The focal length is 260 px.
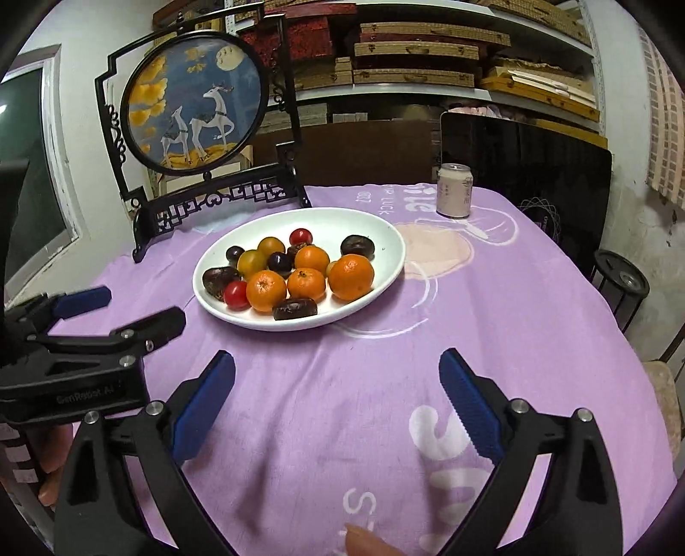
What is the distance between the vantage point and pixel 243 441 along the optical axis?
6.09 inches

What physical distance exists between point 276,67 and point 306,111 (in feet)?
2.467

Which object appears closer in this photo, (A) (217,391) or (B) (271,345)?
(A) (217,391)

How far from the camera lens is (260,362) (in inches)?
8.53

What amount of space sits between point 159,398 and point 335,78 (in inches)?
47.44

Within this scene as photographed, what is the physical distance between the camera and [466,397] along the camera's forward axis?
8.5 centimetres

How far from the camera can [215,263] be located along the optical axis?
0.322 m

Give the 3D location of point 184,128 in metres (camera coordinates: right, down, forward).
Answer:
(-0.297, -0.291, 0.381)

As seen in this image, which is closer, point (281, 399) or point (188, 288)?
point (281, 399)

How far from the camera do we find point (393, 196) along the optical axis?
21.06 inches

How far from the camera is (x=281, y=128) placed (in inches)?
42.39

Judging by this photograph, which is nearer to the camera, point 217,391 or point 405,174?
point 217,391

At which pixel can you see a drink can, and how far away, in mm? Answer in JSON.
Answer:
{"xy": [455, 190], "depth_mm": 399}

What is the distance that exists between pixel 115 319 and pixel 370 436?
1.205 feet

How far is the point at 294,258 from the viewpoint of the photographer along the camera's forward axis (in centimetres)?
29.1

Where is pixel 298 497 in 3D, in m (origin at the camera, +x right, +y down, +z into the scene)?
(-0.025, 0.136, 0.122)

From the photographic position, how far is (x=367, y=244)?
313 mm

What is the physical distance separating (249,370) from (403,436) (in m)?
0.137
